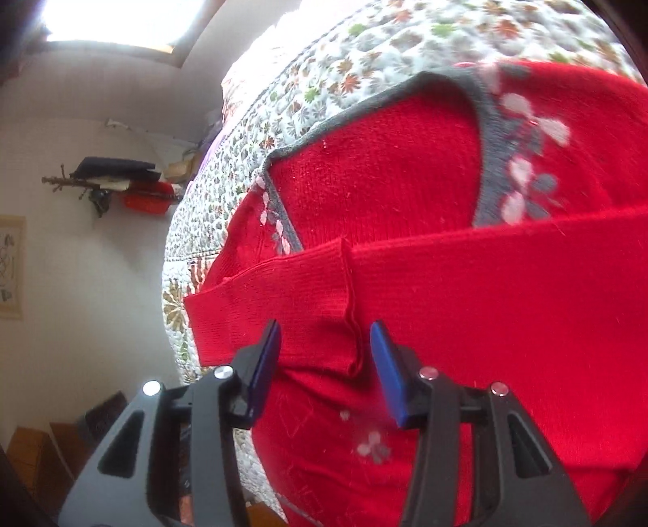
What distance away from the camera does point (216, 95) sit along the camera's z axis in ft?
5.40

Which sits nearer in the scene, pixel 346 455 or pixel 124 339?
pixel 346 455

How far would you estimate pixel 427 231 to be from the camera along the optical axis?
113 millimetres

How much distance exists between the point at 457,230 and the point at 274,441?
29.5 centimetres

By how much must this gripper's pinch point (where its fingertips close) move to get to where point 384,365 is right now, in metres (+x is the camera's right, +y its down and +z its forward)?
(0.023, 0.004, -0.036)

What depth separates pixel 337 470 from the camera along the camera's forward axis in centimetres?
16.4

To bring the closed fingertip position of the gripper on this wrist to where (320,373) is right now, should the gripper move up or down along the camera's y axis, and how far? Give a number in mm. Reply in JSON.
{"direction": "down", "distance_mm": 43}

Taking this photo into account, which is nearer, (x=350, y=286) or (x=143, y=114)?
(x=350, y=286)

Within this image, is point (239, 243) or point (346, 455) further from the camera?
point (239, 243)

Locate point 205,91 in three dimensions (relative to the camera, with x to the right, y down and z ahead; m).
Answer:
(-1.036, -1.501, 1.563)

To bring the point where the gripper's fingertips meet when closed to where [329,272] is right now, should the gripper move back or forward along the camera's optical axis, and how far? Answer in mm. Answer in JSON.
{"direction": "forward", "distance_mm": 24}

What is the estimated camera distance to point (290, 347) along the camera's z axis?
190mm

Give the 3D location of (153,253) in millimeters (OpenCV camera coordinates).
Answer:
(-1591, -111, 1897)

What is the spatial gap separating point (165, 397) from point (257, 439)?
0.29 m

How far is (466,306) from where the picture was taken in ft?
0.31

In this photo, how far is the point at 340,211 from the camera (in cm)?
15.0

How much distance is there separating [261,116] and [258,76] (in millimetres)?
844

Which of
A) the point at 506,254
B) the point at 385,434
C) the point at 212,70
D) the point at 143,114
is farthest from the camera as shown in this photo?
the point at 143,114

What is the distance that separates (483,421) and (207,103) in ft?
8.22

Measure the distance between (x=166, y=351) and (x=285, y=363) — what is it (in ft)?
7.76

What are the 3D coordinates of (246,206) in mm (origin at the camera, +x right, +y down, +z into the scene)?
(-80, -60, 239)

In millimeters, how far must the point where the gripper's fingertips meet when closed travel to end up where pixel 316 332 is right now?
40

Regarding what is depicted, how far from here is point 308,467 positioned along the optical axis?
19.4 cm

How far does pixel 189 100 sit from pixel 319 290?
2.41 meters

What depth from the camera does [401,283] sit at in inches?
4.75

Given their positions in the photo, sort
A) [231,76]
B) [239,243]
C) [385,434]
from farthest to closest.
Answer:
[231,76] → [239,243] → [385,434]

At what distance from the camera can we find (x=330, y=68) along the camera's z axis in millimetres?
128
